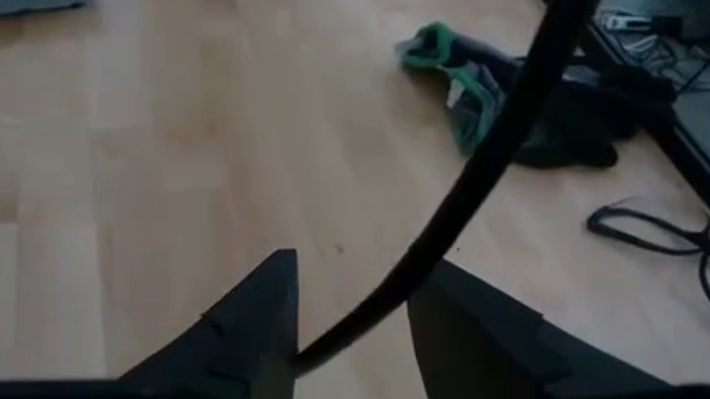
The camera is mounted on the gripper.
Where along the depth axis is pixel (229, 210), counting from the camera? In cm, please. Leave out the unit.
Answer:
34.2
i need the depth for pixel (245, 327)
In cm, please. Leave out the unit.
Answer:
7.0
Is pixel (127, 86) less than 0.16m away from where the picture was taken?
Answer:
nope
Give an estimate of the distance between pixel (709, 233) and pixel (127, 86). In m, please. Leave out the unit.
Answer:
0.462
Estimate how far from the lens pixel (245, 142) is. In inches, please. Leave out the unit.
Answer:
14.9
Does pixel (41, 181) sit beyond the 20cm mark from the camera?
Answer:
yep
